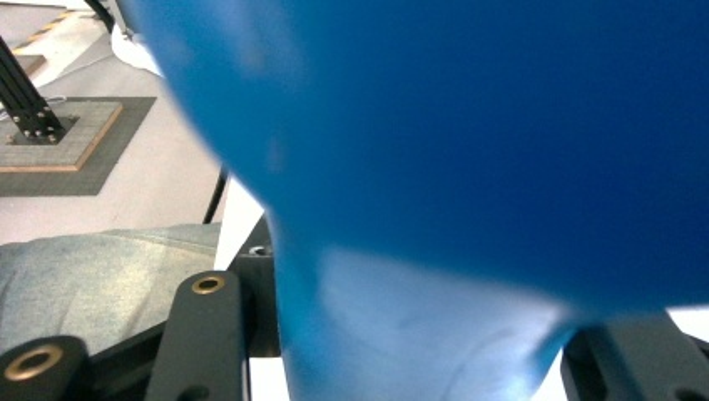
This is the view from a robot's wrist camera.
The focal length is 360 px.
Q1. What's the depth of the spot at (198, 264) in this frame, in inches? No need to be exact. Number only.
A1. 14

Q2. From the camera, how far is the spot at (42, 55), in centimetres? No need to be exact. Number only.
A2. 164

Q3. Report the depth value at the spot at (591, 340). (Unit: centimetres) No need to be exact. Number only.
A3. 6

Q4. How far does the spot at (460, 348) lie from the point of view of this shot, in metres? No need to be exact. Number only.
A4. 0.07

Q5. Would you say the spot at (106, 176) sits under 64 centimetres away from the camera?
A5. No

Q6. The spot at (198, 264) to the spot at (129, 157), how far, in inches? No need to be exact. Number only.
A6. 45

